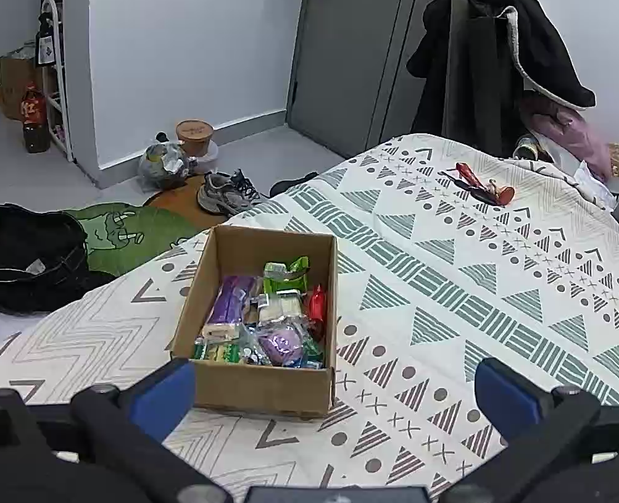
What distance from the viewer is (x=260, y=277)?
0.610 meters

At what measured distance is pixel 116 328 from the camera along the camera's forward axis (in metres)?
0.530

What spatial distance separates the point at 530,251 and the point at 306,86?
1468 mm

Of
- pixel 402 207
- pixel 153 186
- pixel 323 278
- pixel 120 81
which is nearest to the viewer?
pixel 323 278

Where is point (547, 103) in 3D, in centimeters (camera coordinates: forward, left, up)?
(104.0, -61.7, 38.8)

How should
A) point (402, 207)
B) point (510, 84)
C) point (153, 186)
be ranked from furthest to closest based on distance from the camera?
point (153, 186) → point (510, 84) → point (402, 207)

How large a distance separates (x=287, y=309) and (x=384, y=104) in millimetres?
1380

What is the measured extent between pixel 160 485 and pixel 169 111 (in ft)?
5.615

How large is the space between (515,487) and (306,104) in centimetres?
206.2

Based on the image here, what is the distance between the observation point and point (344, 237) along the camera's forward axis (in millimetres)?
731

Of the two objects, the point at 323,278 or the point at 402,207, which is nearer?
the point at 323,278

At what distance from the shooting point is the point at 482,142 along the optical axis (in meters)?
1.021

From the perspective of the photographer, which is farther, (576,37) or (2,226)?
(576,37)

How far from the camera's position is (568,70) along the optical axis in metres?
0.941

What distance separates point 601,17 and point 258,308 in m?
1.269

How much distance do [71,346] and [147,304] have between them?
117 millimetres

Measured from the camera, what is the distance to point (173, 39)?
4.715 ft

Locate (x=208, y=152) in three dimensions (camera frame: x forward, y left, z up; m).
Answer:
(1.651, 0.377, 0.364)

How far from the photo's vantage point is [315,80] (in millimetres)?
1910

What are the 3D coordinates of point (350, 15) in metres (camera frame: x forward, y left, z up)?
(1.645, -0.151, 0.932)

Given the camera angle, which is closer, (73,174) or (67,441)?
(67,441)

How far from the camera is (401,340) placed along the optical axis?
570 mm

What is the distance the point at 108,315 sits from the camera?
1.774ft
